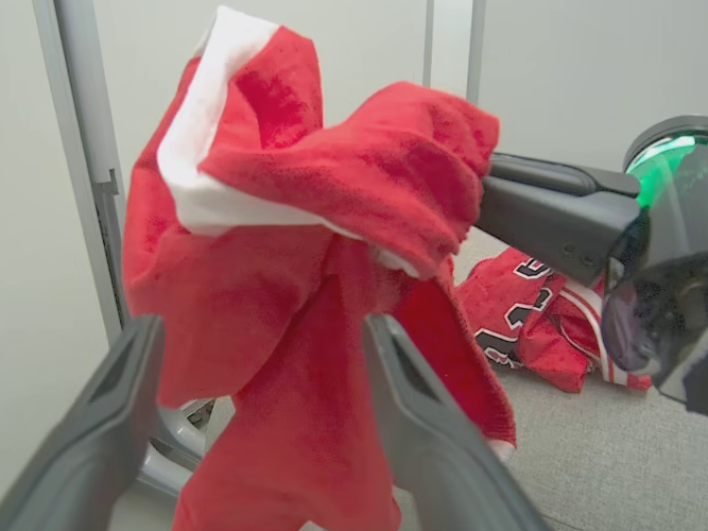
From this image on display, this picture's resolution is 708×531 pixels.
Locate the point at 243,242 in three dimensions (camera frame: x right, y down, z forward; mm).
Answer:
(-29, -6, 135)

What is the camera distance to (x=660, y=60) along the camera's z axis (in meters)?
1.211

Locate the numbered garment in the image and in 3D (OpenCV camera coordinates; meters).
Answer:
(533, 319), at (0.140, 0.043, 0.429)

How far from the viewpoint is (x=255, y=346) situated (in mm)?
154

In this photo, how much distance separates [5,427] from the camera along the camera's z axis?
0.554 metres

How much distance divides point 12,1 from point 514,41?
46.23 inches

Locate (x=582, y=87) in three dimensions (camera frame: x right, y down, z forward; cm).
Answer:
(53.1, -41.6, 131.6)

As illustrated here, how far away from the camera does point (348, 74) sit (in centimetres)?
113.3

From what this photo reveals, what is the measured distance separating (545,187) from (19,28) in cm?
57.3

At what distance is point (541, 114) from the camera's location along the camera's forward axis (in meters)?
1.391

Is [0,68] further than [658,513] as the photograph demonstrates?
Yes

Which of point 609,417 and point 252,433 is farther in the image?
point 609,417

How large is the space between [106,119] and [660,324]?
64.3 centimetres

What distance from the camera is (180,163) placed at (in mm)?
124

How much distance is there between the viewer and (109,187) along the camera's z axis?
2.114 ft

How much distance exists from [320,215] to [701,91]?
1.344 meters

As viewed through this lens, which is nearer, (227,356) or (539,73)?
(227,356)

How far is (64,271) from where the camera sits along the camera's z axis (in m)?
0.599
